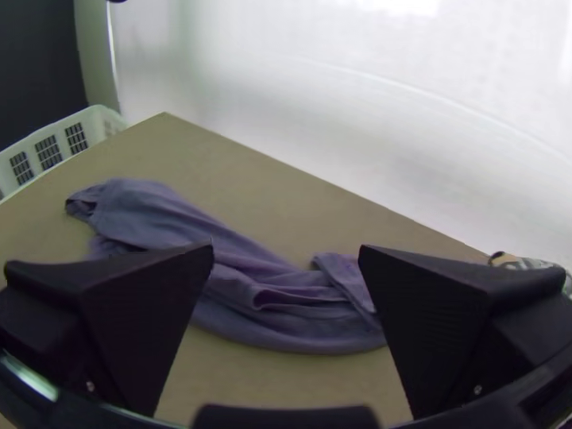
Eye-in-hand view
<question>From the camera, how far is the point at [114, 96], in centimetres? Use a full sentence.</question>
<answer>The distance between the lens and the point at [114, 96] is 95.7 centimetres.</answer>
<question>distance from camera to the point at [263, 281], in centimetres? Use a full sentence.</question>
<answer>In camera coordinates, the point at [263, 281] has a depth of 33.4 centimetres.</answer>
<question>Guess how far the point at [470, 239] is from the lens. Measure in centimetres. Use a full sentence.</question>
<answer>The point at [470, 239] is at a depth of 47.2 centimetres.</answer>
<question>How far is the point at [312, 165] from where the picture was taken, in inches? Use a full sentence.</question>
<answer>The camera sees the point at [312, 165] at a depth of 23.6 inches.</answer>
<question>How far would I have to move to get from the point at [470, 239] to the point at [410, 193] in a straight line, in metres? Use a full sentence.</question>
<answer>Measured point to point, the point at [470, 239] and the point at [410, 193] are 0.171 metres apart.</answer>
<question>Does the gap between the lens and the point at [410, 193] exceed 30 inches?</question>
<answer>No.</answer>
